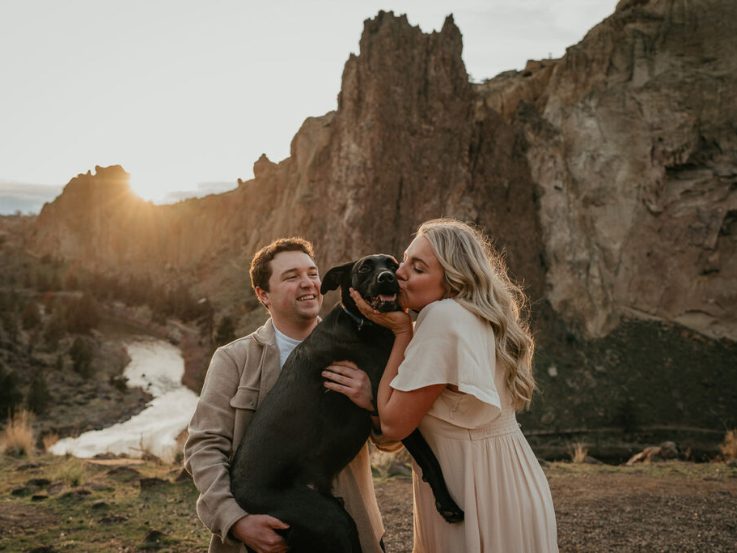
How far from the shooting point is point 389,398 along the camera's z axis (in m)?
2.29

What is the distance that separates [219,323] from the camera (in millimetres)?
37101

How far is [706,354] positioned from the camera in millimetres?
24992

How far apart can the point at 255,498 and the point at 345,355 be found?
2.53 feet

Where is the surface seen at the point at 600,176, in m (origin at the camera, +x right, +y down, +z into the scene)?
(12.27, -5.31, 28.88)

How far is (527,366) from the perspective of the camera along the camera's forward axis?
2.47 meters

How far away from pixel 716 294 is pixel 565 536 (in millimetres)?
26522

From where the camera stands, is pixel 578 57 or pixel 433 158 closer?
pixel 433 158

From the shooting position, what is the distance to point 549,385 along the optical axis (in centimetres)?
2297

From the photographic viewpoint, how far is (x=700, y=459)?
18.7 metres

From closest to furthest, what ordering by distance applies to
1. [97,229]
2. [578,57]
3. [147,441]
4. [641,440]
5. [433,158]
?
[147,441]
[641,440]
[433,158]
[578,57]
[97,229]

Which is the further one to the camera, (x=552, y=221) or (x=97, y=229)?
(x=97, y=229)

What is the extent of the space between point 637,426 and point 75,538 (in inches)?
869

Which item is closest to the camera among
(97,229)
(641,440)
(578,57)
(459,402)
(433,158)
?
(459,402)

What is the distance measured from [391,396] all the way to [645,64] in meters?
33.3

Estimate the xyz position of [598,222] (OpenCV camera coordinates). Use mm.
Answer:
(12029, -2841, 28608)

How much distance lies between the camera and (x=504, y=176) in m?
26.7

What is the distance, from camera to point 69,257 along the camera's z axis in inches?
2840

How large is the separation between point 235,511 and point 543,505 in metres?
1.29

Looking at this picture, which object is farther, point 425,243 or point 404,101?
point 404,101

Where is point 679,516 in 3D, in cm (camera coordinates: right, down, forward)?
(340, 264, 601)

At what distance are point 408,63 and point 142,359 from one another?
23.4m

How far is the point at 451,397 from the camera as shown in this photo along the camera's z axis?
7.42ft
